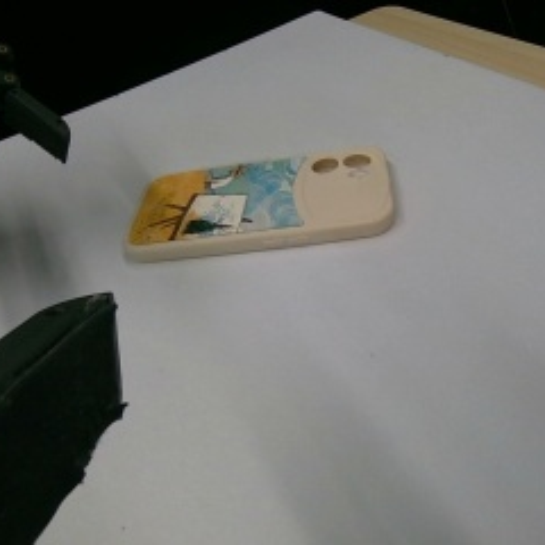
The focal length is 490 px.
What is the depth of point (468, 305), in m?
0.24
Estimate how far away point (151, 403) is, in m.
0.24
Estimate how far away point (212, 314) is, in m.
0.27
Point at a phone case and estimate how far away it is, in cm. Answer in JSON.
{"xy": [305, 198], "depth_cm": 30.8}
